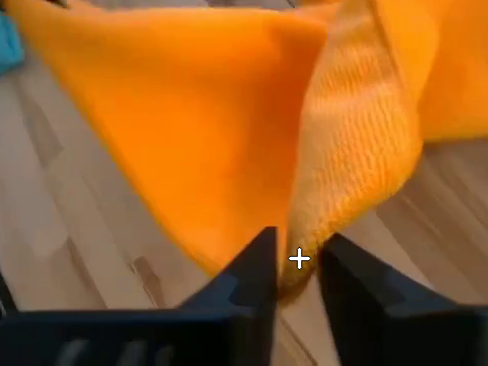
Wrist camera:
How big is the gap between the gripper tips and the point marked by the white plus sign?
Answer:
20 millimeters, roughly.
